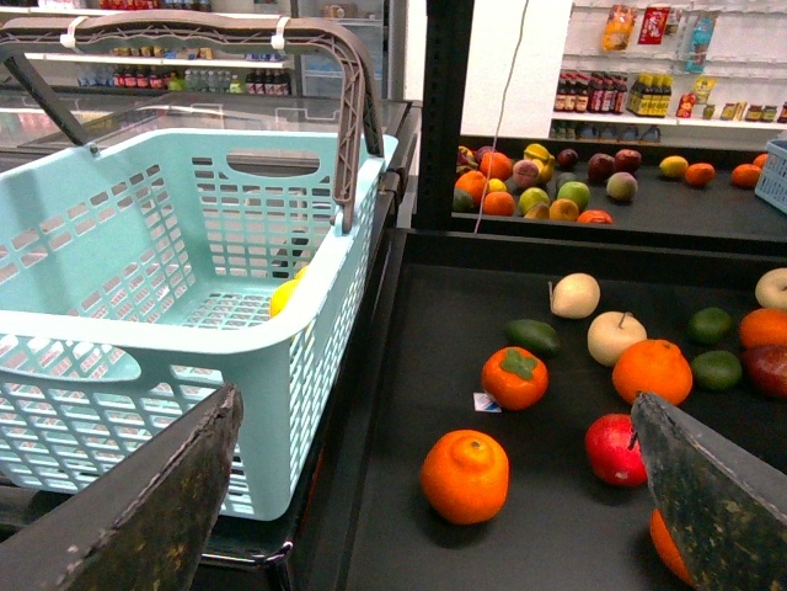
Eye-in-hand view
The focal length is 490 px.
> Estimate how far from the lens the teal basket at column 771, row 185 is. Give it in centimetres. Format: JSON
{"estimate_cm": 138.9}
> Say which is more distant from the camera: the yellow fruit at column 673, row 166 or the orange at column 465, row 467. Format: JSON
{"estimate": "yellow fruit"}
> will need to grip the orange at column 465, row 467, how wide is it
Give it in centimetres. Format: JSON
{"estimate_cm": 9.1}
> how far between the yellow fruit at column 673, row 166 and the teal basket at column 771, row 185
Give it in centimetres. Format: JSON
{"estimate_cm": 26.6}
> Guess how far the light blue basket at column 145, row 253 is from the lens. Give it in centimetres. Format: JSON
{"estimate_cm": 50.4}
